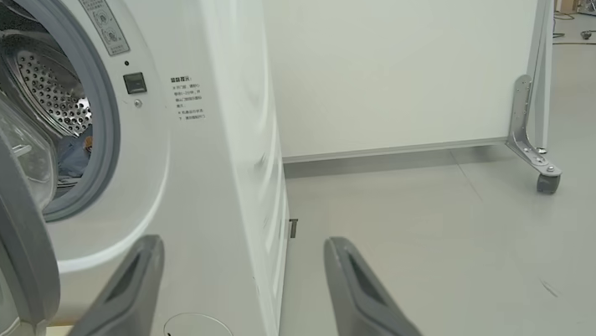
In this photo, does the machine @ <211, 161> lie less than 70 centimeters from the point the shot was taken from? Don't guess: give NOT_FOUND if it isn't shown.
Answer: Yes
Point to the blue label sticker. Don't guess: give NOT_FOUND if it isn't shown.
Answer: NOT_FOUND
